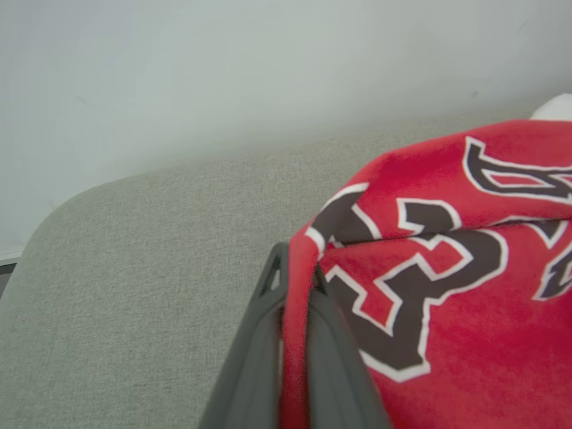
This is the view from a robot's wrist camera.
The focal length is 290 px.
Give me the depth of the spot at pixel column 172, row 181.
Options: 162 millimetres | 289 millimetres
289 millimetres
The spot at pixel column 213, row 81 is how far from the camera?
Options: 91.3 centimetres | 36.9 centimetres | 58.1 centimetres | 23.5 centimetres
36.9 centimetres
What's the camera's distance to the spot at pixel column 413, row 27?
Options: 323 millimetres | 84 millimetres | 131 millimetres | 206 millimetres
323 millimetres
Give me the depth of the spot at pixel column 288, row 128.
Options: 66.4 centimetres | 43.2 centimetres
43.2 centimetres
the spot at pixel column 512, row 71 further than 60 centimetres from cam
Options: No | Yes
No
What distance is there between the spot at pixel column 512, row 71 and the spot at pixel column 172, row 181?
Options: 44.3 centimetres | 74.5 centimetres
44.3 centimetres
